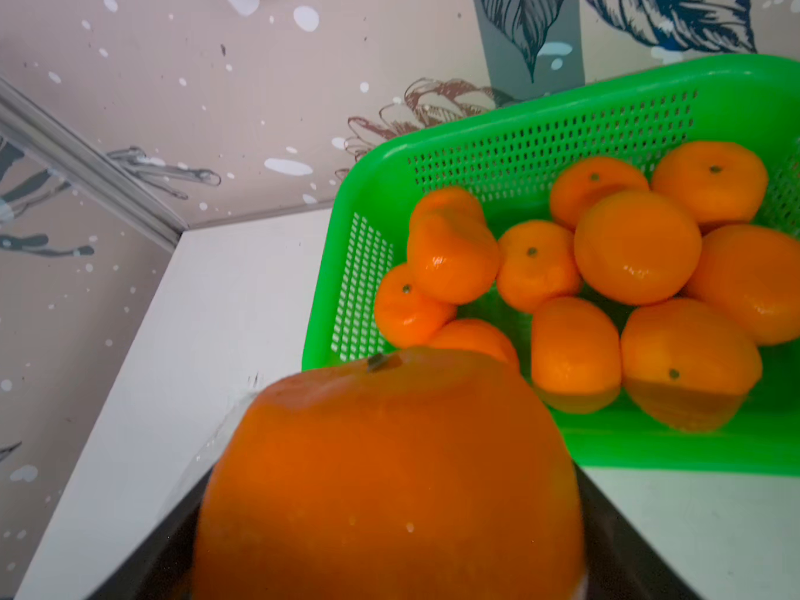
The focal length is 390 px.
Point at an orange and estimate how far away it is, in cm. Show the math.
Position in the image: (758, 276)
Edges: (733, 320), (791, 237)
Size in the image = √((791 - 733)² + (320 - 237)²) = 101 px
True size ≈ 6.4 cm
Distance from the camera = focal length × true size / size in the image = 390 × 6.4 / 101 = 24.7 cm
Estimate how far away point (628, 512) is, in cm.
26.2
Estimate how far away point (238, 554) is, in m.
0.06
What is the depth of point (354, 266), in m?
0.36
